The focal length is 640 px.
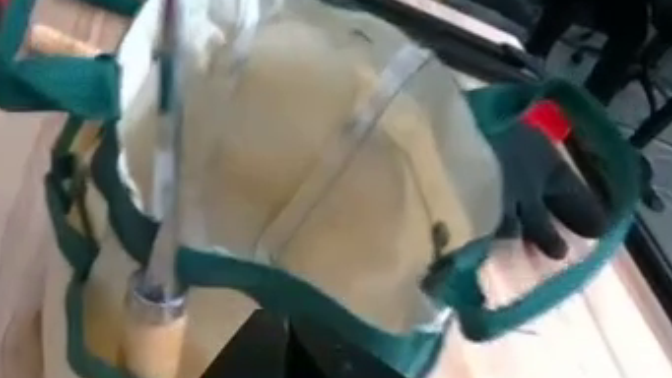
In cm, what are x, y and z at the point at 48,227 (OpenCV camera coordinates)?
(-14.6, 1.9, 30.6)

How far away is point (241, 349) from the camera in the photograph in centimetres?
8.6

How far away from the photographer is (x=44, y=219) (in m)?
0.308

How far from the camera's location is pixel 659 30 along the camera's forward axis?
3.900 m

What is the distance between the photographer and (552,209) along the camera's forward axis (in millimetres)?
598

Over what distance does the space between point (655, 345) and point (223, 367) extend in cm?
52.0

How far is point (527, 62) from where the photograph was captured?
32.72 inches

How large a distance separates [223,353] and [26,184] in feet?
0.910

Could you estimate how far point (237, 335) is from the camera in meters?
0.092

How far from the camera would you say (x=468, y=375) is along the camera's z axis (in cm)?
39.1

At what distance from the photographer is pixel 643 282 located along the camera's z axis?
0.590 m

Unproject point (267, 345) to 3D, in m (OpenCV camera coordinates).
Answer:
(-0.010, 0.022, 0.087)

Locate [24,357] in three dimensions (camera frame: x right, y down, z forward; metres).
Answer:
(-0.132, 0.071, 0.252)

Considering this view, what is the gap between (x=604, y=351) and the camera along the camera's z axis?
1.587 ft
